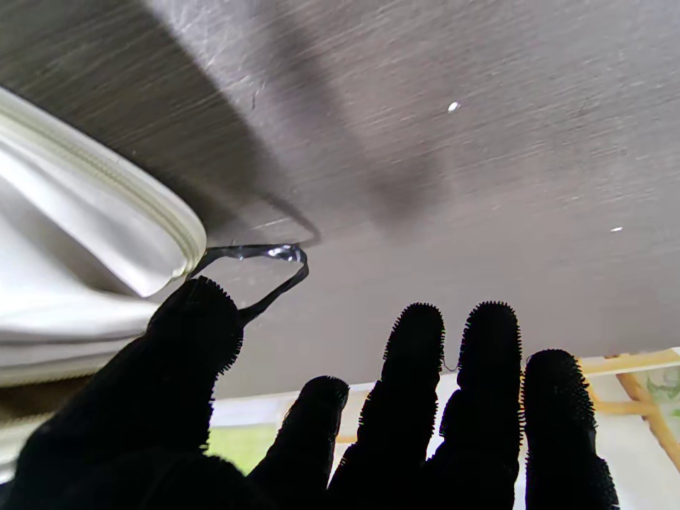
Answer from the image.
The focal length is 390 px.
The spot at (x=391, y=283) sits 0.244 metres from the camera.
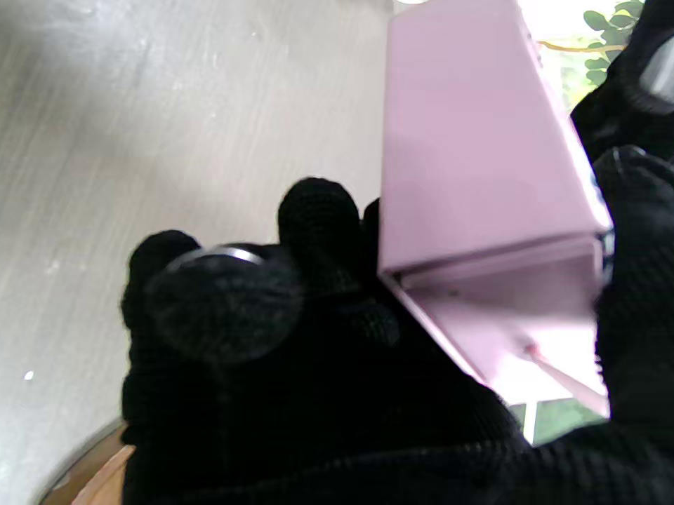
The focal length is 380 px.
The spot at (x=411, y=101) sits 0.087 metres from the camera.
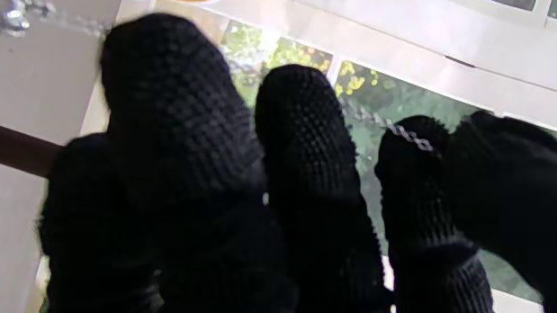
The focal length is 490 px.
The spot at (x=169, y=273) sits 0.074 metres from the camera.
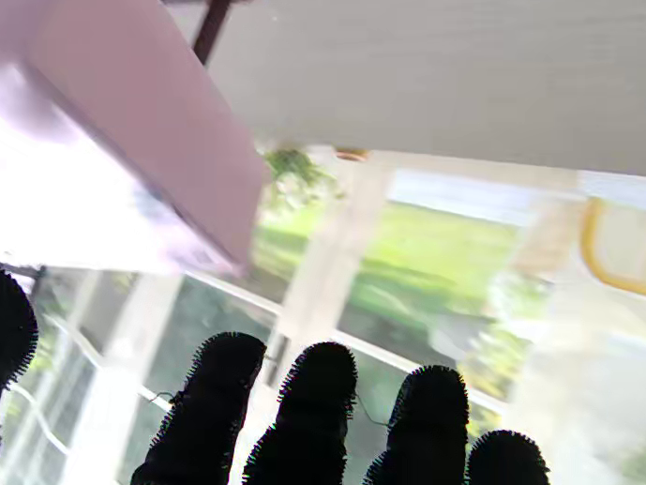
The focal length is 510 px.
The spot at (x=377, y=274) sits 0.657 metres from the camera.
